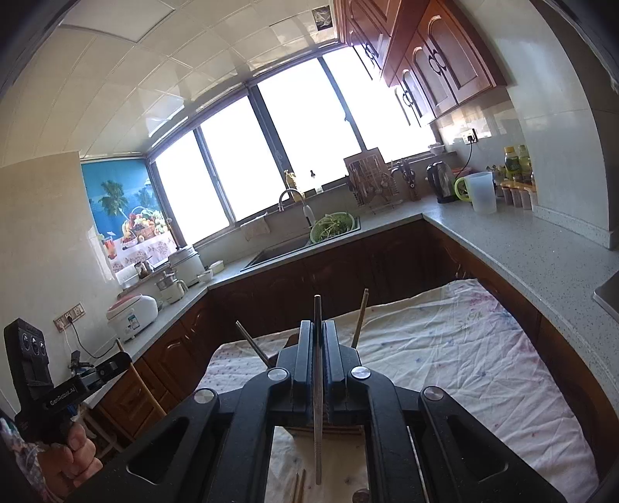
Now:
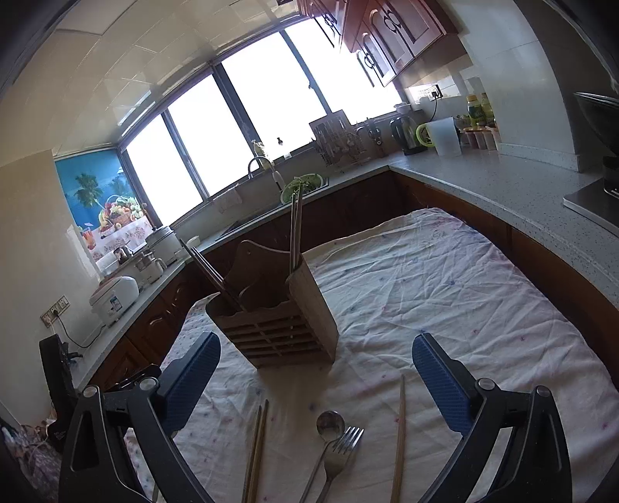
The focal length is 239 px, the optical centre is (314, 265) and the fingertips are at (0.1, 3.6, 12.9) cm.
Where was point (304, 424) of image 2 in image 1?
[340, 496]
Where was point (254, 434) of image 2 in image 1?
[291, 498]
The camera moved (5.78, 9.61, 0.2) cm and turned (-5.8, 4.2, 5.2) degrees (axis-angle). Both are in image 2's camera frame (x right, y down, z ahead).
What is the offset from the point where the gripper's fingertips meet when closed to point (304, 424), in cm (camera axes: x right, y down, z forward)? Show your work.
Same point in image 1: (340, 496)
Lens distortion: too large to triangulate
Depth by eye ~ 23.9 cm
Right of the camera ~ -1.2 cm
Down from the camera ~ 18.9 cm
Offset = (right, down, depth) - fingertips = (-1.2, 18.9, 23.9) - (0.1, 3.6, 12.9) = (-1.3, 15.3, 11.0) cm
Would the fingertips close on that exact spot? no
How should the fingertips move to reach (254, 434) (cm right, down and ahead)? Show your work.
Same point in image 1: (291, 498)
Lens distortion: too large to triangulate
Depth by eye ~ 24.6 cm
Right of the camera ~ -7.8 cm
Down from the camera ~ 21.9 cm
Offset = (right, down, depth) - fingertips = (-7.8, 21.9, 24.6) - (0.1, 3.6, 12.9) = (-7.9, 18.3, 11.7) cm
Would the fingertips close on that exact spot? no
